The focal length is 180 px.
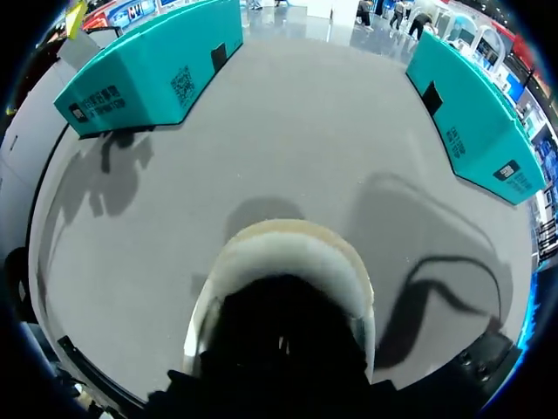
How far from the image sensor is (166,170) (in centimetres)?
17.8

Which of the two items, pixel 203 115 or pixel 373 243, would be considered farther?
pixel 203 115

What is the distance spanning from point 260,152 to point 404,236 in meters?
0.172

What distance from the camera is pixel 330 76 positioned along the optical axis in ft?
0.821

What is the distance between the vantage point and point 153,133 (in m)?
0.200

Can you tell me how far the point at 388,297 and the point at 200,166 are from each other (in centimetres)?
22.7

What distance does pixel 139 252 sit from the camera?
0.143m

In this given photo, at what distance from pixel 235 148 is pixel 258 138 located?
0.090 ft

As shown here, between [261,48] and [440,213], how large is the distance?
1.430 feet

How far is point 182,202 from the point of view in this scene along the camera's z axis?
0.541ft

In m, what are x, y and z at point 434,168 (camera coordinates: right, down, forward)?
(0.207, -0.045, 0.187)

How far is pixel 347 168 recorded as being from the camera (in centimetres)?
18.1

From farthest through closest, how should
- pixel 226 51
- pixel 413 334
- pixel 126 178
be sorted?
1. pixel 226 51
2. pixel 126 178
3. pixel 413 334

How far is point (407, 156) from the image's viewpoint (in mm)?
191

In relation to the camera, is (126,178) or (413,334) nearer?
(413,334)

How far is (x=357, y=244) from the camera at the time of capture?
0.499ft

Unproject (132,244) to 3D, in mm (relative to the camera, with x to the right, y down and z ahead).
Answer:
(-162, 47, 146)
